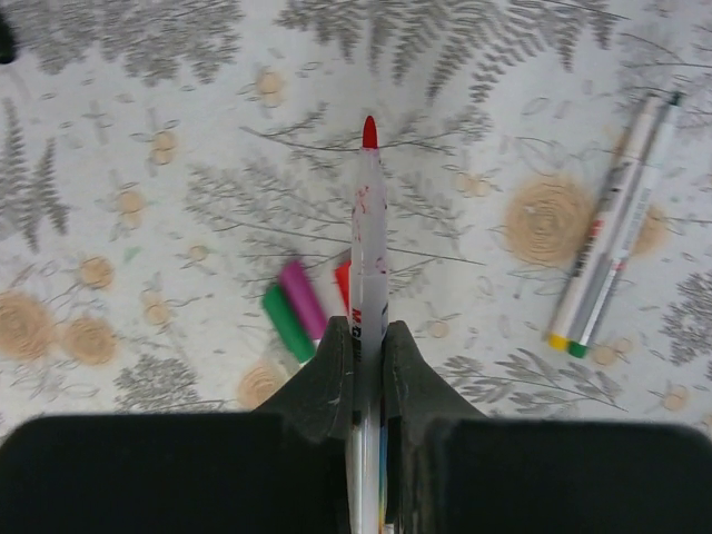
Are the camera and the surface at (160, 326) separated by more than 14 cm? yes
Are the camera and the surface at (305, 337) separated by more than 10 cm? yes
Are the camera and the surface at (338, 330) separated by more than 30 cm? no
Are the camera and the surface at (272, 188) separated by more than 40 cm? no
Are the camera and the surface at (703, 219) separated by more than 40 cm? no
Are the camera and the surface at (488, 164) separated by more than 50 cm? no
